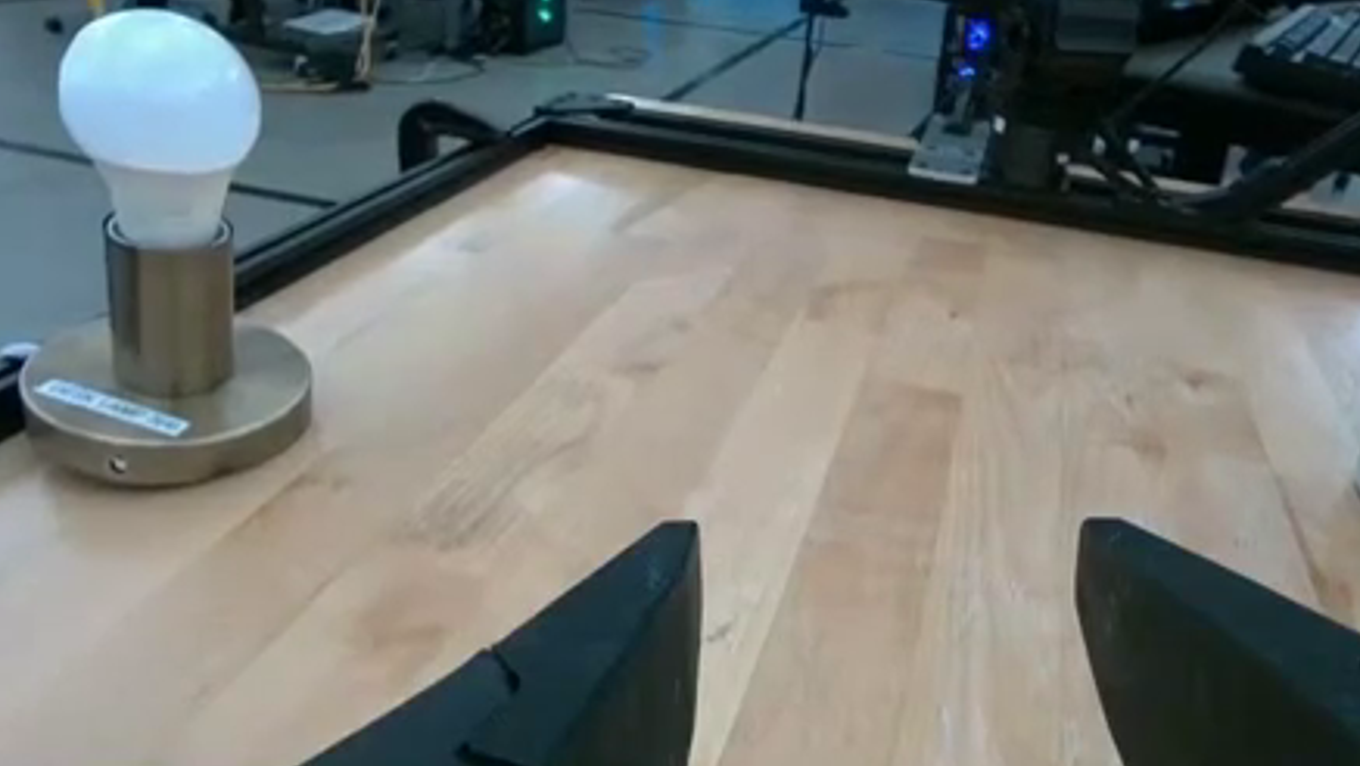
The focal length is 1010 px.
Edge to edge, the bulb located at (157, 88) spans 5.6cm.
